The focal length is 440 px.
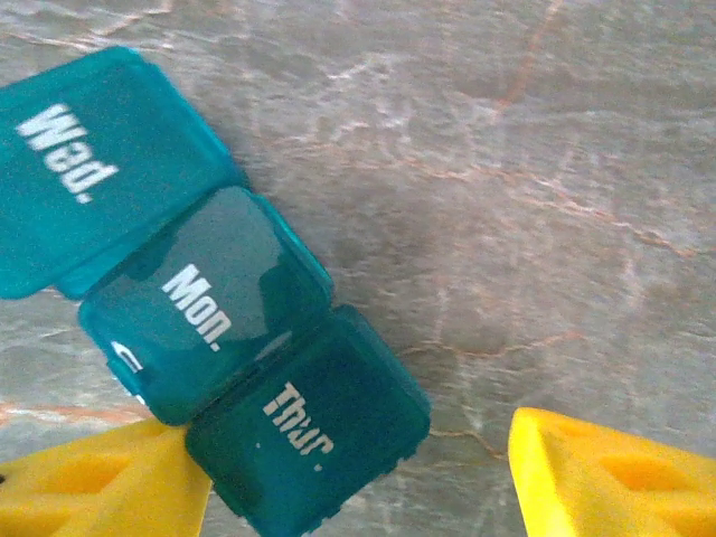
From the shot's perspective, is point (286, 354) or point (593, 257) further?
point (593, 257)

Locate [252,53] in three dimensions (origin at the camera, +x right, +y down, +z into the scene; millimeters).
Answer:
(-24, -47, 96)

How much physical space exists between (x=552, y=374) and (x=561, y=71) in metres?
0.07

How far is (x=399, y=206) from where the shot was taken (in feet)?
0.32

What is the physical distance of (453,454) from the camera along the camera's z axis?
0.334 ft

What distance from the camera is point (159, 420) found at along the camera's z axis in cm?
7.6

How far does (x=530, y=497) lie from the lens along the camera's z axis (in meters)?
0.08

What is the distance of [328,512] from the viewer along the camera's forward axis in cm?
7.9

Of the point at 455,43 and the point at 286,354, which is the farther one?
the point at 455,43

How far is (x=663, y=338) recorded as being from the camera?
10.0 centimetres

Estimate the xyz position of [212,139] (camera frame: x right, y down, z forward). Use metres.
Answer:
(-0.026, -0.022, 0.076)

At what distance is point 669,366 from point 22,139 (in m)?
0.14

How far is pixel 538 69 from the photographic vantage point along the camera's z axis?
9.7cm

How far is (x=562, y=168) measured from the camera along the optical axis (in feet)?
0.32

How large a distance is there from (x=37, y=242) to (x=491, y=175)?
0.284 ft

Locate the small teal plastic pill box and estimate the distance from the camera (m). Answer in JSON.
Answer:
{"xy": [213, 302], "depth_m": 0.074}
